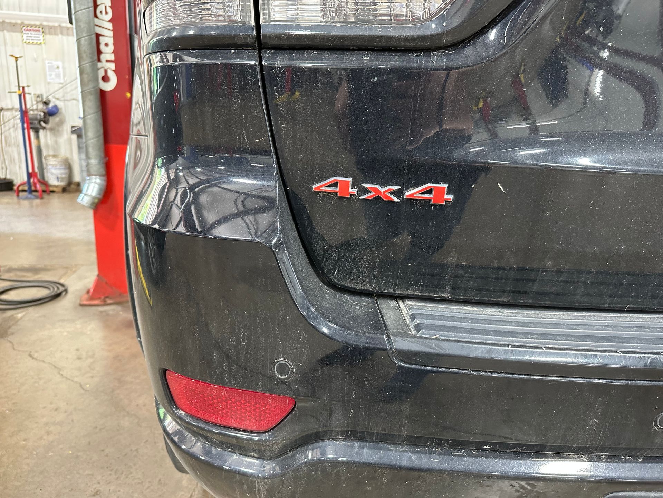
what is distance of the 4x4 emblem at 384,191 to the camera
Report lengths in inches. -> About 25.7 inches.
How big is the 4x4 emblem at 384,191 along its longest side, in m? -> 0.167 metres.
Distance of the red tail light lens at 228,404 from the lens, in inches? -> About 26.9 inches from the camera.
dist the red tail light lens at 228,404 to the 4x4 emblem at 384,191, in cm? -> roughly 32.8 centimetres
